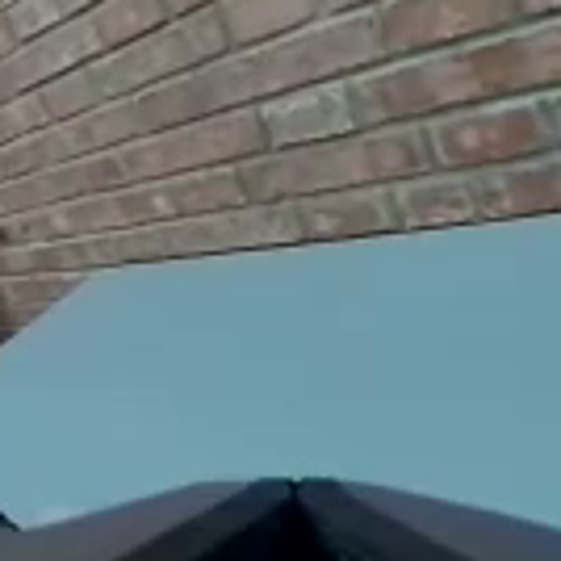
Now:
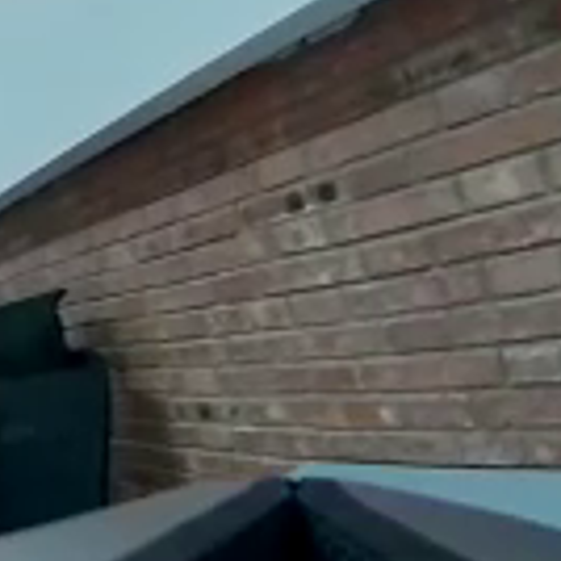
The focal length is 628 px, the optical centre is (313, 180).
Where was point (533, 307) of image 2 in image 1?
[283, 50]
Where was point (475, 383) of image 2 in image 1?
[238, 151]
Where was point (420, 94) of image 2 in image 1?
out of view
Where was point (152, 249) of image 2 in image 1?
out of view
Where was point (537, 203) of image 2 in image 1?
out of view
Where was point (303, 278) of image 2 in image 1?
[47, 63]
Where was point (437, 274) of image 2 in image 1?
[175, 28]
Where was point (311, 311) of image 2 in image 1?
[64, 101]
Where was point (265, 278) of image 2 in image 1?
[13, 72]
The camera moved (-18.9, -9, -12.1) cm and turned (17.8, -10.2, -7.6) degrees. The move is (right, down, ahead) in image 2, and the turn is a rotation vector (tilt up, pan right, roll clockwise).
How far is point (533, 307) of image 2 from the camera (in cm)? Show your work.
In image 1: (283, 50)
Lens distortion: too large to triangulate
Estimated depth ≈ 76.3 cm
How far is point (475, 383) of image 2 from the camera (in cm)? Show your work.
In image 1: (238, 151)
Lens distortion: too large to triangulate
Estimated depth ≈ 82.7 cm
